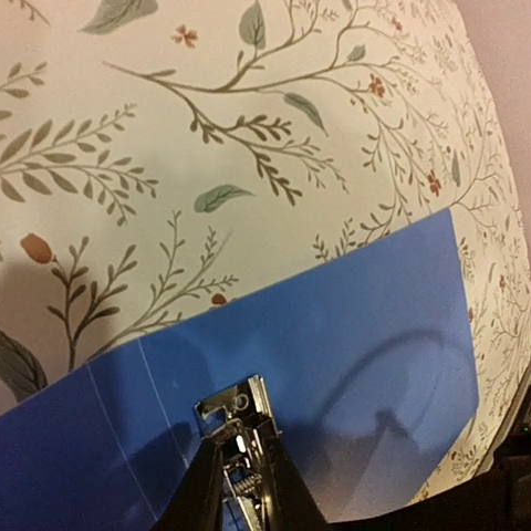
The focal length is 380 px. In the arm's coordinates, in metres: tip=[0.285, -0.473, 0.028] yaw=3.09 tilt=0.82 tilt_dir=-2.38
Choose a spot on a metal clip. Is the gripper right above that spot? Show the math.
Metal clip: pixel (236, 417)
Spot straight below the gripper: (198, 432)
Offset right in the picture ≈ 0.013 m
Offset up in the picture ≈ 0.004 m
Picture right, in the arm's axes = (cos(yaw), sin(yaw)) = (cos(3.09), sin(3.09)) = (-0.999, 0.052)
Picture up, in the arm's axes = (-sin(yaw), cos(yaw)) = (-0.052, -0.999)
Move = offset right * picture right + offset up * picture up = 0.013 * (-0.999, 0.052) + 0.004 * (-0.052, -0.999) = (-0.013, -0.003) m
Target = tip + move = (0.285, -0.473) + (-0.013, -0.003) = (0.272, -0.476) m
Length of the move = sqrt((-0.013)^2 + (-0.003)^2) = 0.013 m
Lined up (within 0.02 m)? 0.013 < 0.02, so yes
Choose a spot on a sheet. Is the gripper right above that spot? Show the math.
Sheet: pixel (115, 166)
Spot straight below the gripper: (198, 432)
Offset right in the picture ≈ -0.029 m
Offset up in the picture ≈ 0.082 m
Picture right, in the arm's axes = (cos(yaw), sin(yaw)) = (cos(3.09), sin(3.09)) = (-0.999, 0.052)
Picture up, in the arm's axes = (-sin(yaw), cos(yaw)) = (-0.052, -0.999)
Move = offset right * picture right + offset up * picture up = -0.029 * (-0.999, 0.052) + 0.082 * (-0.052, -0.999) = (0.025, -0.083) m
Target = tip + move = (0.285, -0.473) + (0.025, -0.083) = (0.310, -0.556) m
Length of the move = sqrt(0.025^2 + (-0.083)^2) = 0.087 m
Lined up (within 0.02 m)? 0.087 >= 0.02, so no
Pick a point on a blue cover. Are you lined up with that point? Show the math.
Blue cover: pixel (358, 343)
Spot straight below the gripper: (198, 432)
Offset right in the picture ≈ 0.081 m
Offset up in the picture ≈ 0.024 m
Picture right, in the arm's axes = (cos(yaw), sin(yaw)) = (cos(3.09), sin(3.09)) = (-0.999, 0.052)
Picture up, in the arm's axes = (-sin(yaw), cos(yaw)) = (-0.052, -0.999)
Move = offset right * picture right + offset up * picture up = 0.081 * (-0.999, 0.052) + 0.024 * (-0.052, -0.999) = (-0.082, -0.020) m
Target = tip + move = (0.285, -0.473) + (-0.082, -0.020) = (0.203, -0.493) m
Length of the move = sqrt((-0.082)^2 + (-0.020)^2) = 0.084 m
Lined up (within 0.02 m)? 0.084 >= 0.02, so no
